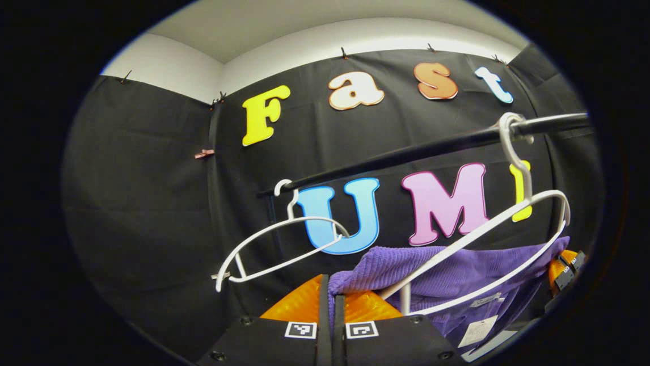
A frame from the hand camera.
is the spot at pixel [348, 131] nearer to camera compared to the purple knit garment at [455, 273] Nope.
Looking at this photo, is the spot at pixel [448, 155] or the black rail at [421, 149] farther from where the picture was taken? My answer is the spot at pixel [448, 155].
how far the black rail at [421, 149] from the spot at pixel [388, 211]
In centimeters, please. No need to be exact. Around 51 centimeters, point to point.
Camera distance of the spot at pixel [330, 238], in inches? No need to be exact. About 27 inches.
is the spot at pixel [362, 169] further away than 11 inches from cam Nope.
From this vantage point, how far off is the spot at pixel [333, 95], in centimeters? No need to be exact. Around 72 centimeters.
